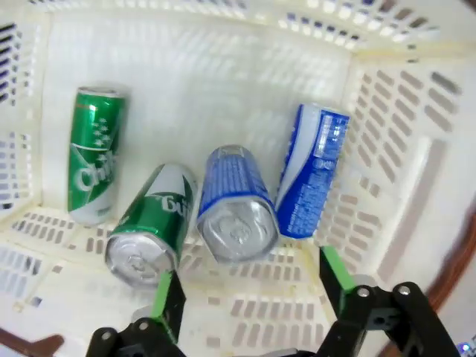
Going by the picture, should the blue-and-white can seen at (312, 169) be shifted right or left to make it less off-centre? left
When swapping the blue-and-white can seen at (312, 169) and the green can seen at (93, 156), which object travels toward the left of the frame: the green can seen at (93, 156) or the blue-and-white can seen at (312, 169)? the blue-and-white can
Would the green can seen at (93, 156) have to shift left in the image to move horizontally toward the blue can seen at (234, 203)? no
